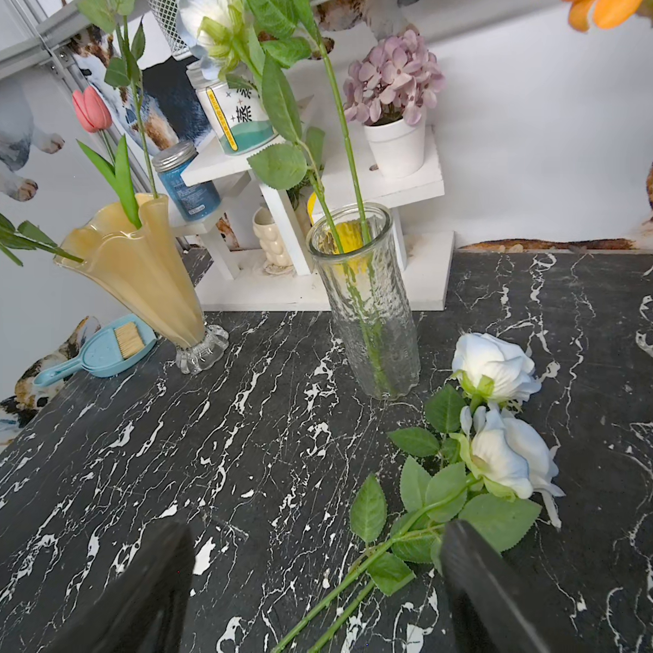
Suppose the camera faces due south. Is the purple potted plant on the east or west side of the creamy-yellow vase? west
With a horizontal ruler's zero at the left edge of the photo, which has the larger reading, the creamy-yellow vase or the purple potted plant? the purple potted plant
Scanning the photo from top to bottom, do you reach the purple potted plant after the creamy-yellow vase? no
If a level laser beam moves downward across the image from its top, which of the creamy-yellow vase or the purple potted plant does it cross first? the purple potted plant
